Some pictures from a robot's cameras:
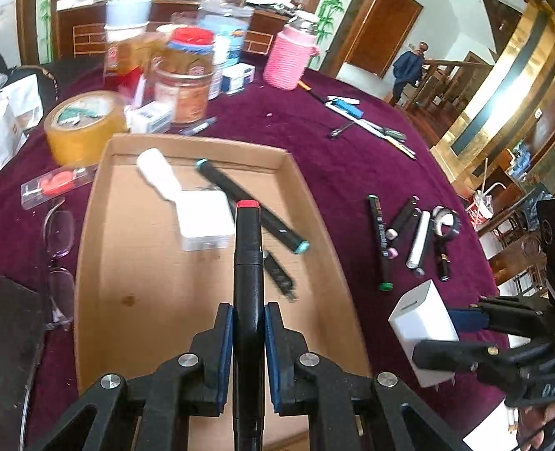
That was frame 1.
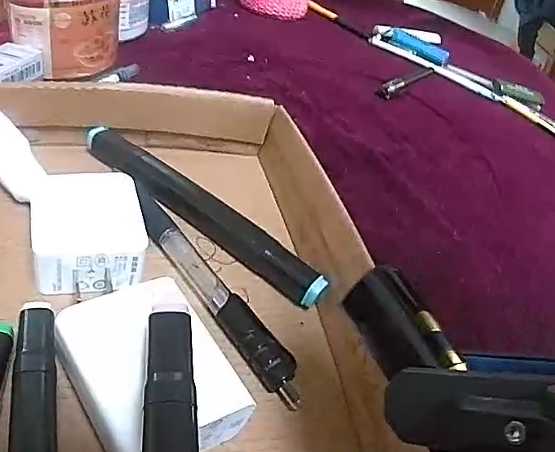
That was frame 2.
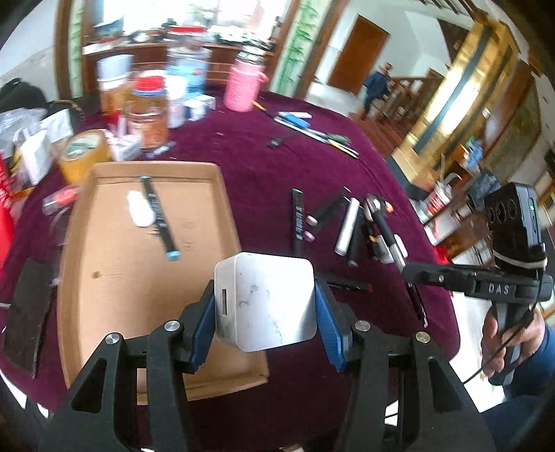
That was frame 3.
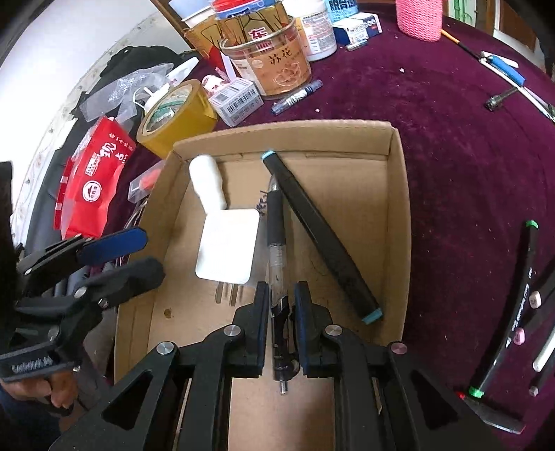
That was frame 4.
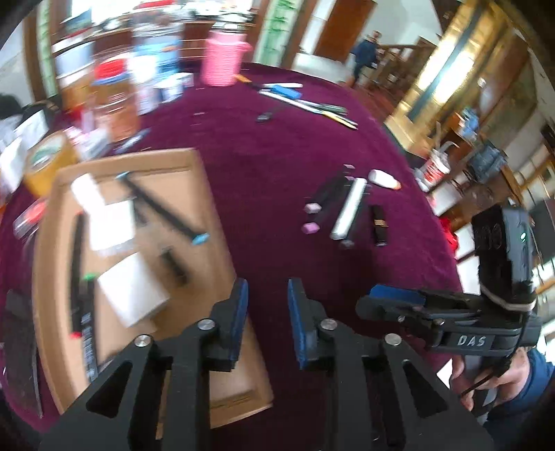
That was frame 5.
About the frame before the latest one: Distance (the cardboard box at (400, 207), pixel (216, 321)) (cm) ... 15.1
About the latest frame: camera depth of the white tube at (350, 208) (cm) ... 30.7
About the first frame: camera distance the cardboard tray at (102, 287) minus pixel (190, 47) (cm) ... -7.5
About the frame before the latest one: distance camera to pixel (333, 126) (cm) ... 13.3
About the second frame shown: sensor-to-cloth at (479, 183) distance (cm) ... 36.8
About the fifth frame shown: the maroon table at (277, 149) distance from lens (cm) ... 34.9
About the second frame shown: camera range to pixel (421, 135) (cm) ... 39.6
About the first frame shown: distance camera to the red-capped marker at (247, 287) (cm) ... 11.6
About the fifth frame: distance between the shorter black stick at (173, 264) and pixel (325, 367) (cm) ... 18.1
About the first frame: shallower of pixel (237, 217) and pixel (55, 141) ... pixel (237, 217)
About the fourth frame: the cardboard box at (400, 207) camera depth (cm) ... 11.6
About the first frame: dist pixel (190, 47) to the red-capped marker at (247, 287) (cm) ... 28.4
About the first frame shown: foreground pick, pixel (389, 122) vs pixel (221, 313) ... pixel (221, 313)
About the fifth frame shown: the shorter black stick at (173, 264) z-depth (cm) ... 20.1
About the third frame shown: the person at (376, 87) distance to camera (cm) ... 228.3
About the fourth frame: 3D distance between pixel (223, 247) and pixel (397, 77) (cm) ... 25.8
